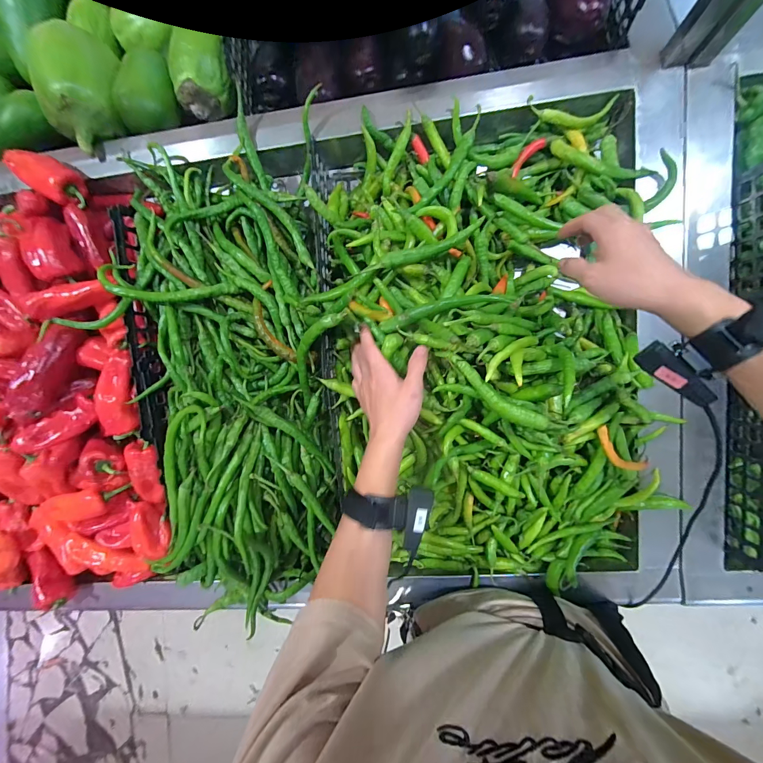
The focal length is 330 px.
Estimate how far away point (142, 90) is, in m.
0.518
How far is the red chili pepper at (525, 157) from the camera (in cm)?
49.6
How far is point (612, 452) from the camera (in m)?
0.458
